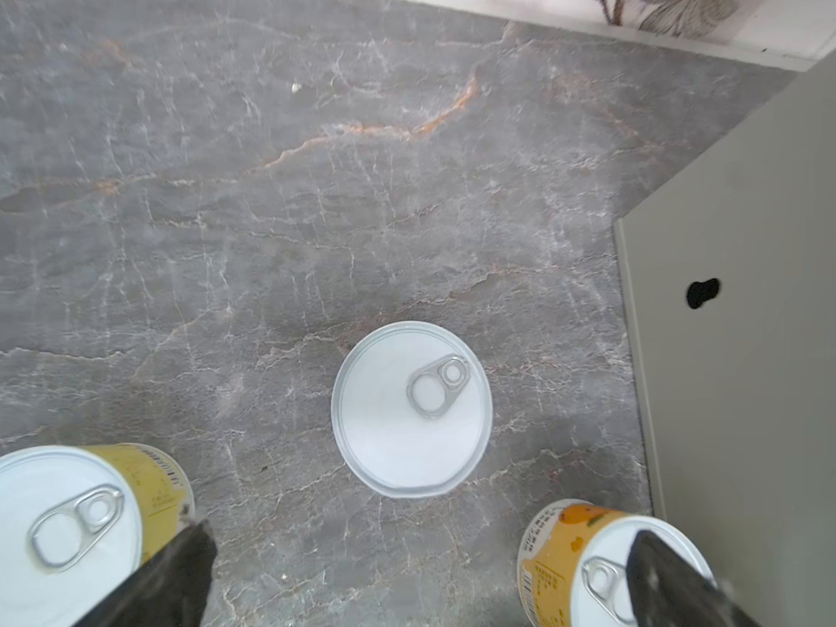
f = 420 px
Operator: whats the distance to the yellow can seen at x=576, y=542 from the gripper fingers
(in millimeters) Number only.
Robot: 141
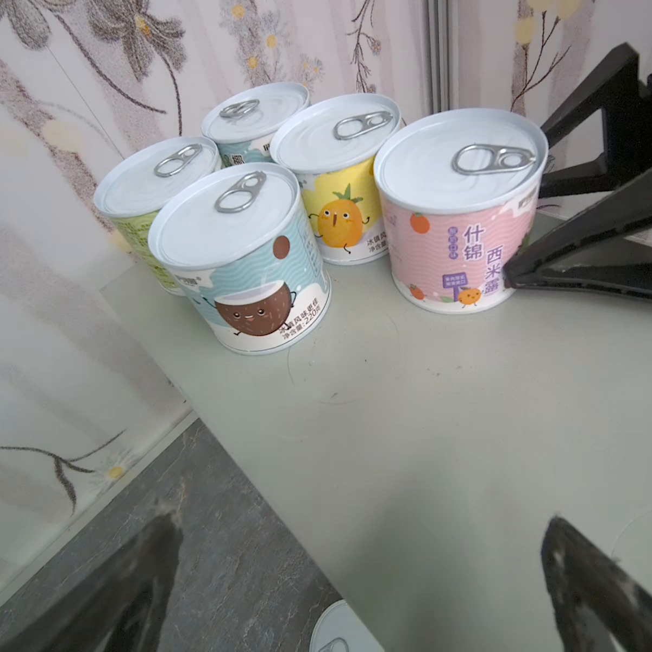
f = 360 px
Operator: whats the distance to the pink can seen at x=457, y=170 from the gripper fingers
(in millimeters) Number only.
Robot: 134
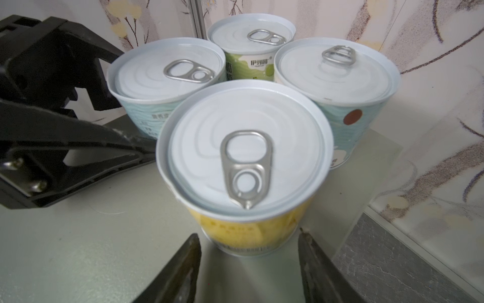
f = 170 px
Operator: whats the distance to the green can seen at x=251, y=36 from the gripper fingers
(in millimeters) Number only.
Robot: 148
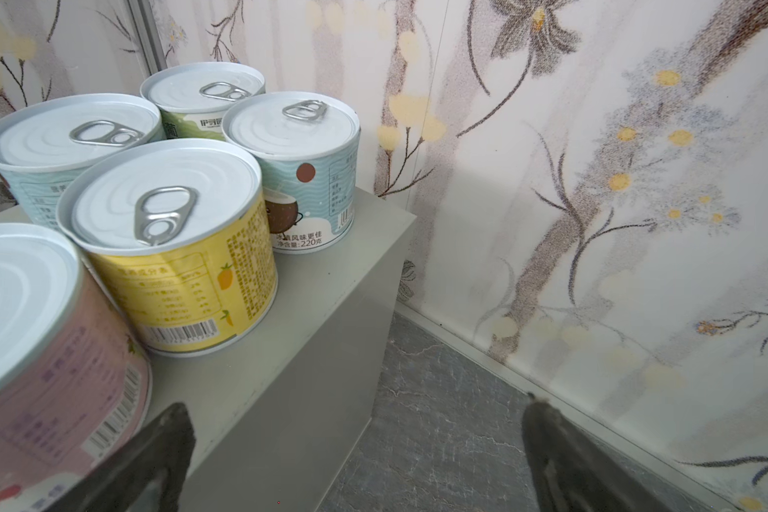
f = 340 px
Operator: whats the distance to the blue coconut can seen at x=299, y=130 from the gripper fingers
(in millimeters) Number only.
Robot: 138
